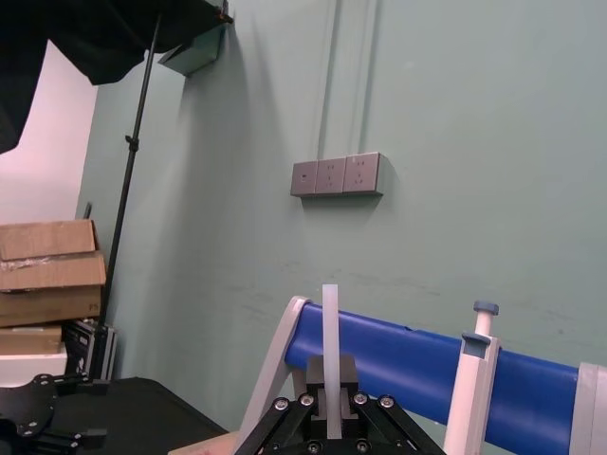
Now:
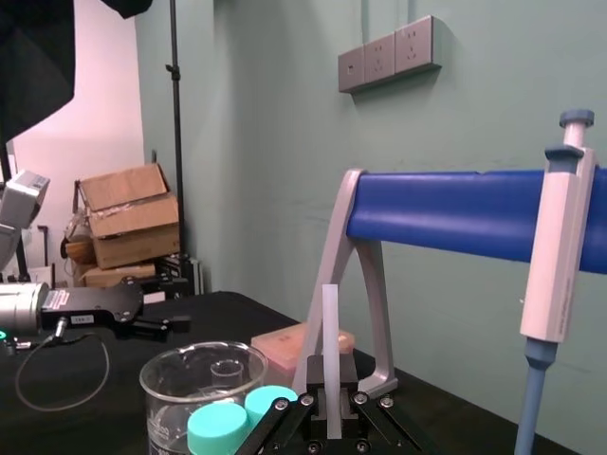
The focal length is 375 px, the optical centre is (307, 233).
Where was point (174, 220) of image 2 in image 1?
[96, 282]
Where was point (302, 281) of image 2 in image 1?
[225, 370]
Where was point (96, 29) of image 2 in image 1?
[57, 77]
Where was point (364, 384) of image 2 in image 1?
out of view
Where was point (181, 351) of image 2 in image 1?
out of view
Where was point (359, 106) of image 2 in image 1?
[307, 211]
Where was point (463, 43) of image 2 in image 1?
[402, 180]
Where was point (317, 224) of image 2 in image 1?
[250, 313]
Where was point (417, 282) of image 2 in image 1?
hidden
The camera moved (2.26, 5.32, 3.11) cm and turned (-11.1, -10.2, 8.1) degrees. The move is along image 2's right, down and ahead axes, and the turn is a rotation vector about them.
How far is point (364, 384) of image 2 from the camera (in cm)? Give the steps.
Match in image 1: out of view, so can't triangulate
Depth ≈ 45.3 cm
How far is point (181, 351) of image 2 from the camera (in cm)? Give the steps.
Match in image 1: out of view, so can't triangulate
Depth ≈ 31.7 cm
